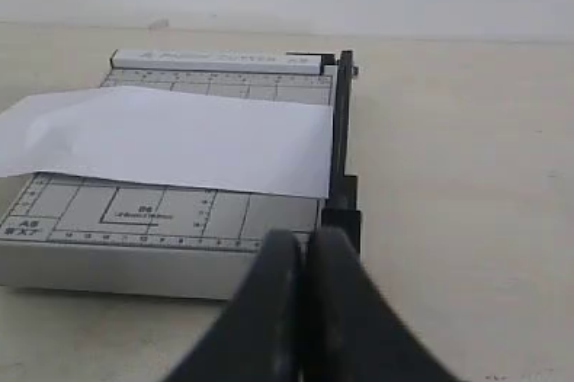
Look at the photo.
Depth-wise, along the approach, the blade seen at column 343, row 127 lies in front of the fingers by 323 mm.
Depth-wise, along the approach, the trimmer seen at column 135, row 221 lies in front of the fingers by 237 mm.
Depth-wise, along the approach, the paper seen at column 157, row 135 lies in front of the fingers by 321 mm.
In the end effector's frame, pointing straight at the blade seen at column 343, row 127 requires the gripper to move down.
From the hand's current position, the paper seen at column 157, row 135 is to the left.
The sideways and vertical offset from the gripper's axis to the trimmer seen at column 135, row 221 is 89 mm to the left and 130 mm down.
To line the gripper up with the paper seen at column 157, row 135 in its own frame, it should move 92 mm to the left and 117 mm down.
